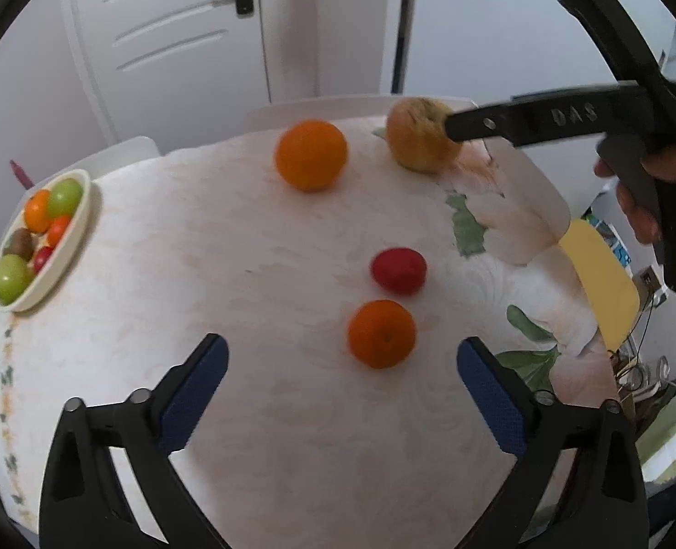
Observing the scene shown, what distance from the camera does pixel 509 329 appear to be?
0.530ft

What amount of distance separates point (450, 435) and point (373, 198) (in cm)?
18.2

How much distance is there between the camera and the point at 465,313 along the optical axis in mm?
169

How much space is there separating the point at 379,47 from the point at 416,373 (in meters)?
0.370

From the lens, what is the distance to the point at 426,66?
287mm

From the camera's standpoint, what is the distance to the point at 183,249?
19.5 centimetres

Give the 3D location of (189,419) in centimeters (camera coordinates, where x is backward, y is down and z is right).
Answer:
(-7.5, 4.9, -4.9)

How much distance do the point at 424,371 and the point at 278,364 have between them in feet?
0.274

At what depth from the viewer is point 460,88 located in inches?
12.63

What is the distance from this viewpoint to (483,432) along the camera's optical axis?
0.423 feet

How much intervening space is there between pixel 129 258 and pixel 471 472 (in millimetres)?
288

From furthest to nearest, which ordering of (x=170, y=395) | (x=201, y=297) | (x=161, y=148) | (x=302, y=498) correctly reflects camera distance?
(x=161, y=148) > (x=201, y=297) > (x=302, y=498) > (x=170, y=395)

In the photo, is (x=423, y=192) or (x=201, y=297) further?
(x=423, y=192)

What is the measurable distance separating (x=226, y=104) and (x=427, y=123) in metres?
1.081

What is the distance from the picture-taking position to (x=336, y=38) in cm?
48.2

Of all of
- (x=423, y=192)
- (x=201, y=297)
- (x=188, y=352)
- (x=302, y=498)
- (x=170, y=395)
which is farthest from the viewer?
(x=423, y=192)

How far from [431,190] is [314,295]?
140 mm

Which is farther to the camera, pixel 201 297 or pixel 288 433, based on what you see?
pixel 201 297

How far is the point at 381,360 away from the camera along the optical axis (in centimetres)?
13.5

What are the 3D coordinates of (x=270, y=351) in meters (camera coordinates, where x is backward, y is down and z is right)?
(-0.158, 0.045, -0.039)

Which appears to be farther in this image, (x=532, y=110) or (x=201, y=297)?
(x=201, y=297)

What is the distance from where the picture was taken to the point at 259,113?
248mm

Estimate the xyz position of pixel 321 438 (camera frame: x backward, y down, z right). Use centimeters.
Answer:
(-13.2, 8.7, -0.9)
